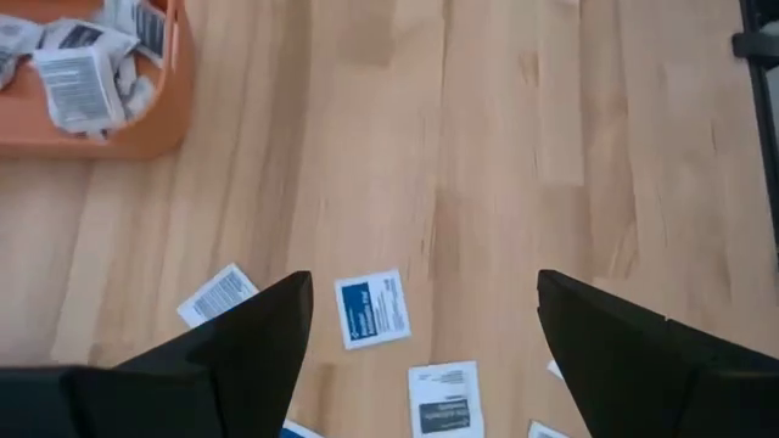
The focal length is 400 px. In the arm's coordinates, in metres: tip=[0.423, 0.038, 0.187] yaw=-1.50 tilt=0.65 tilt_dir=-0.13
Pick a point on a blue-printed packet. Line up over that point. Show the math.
Blue-printed packet: at (370, 308)
Spot straight below the gripper: (369, 321)
Gap right in the image ~ 0.001 m
Gap up in the image ~ 0.009 m
Image right, in the arm's axes = (cos(yaw), sin(yaw)) = (cos(-1.50), sin(-1.50)) = (0.071, -0.997)
Image up, in the arm's axes = (-sin(yaw), cos(yaw)) = (0.997, 0.071)
Move = gap right * image right + gap up * image up = 0.001 * (0.071, -0.997) + 0.009 * (0.997, 0.071) = (0.009, 0.000) m
Goal = tip + move = (0.423, 0.038) + (0.009, 0.000) = (0.432, 0.038) m
Distance to move = sqrt(0.009**2 + 0.000**2) = 0.009 m
Lined up to begin with (within 0.02 m)? 0.009 < 0.02, so yes
